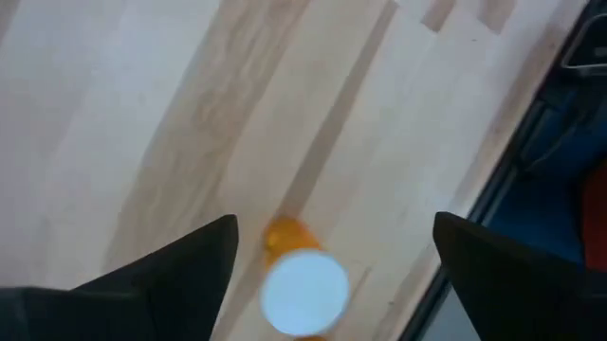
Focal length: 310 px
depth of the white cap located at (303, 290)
~6.0in.
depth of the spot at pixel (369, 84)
~8.2in.
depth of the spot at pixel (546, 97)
~9.4in.
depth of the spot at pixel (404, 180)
~8.9in.
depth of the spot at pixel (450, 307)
~10.0in.
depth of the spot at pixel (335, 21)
~7.7in.
